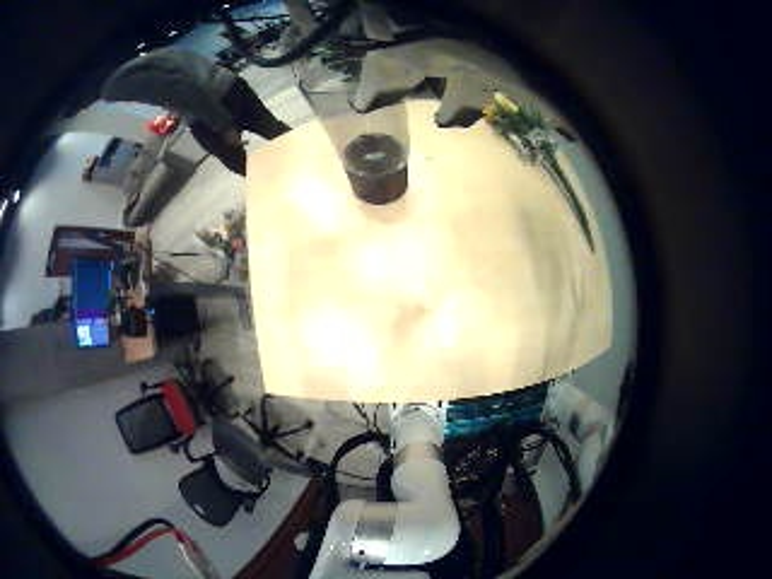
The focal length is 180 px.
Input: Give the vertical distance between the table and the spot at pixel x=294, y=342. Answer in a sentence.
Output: Relative to the table, the height of the spot at pixel x=294, y=342 is 0.0 centimeters.
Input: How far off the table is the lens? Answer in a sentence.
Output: The lens's height over the table is 36.2 centimeters.
